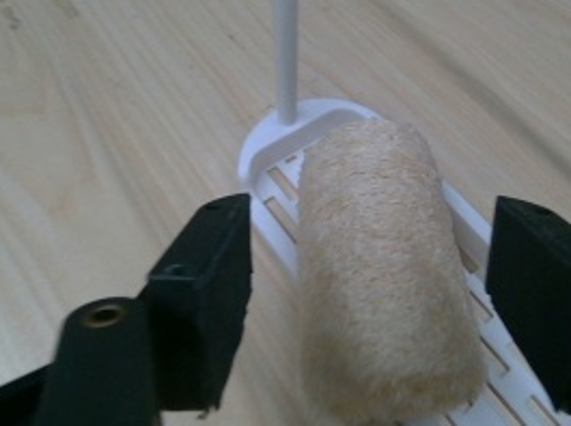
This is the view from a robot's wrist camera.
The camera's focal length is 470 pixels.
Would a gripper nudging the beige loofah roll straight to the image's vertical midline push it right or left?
left
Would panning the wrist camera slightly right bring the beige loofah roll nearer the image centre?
yes
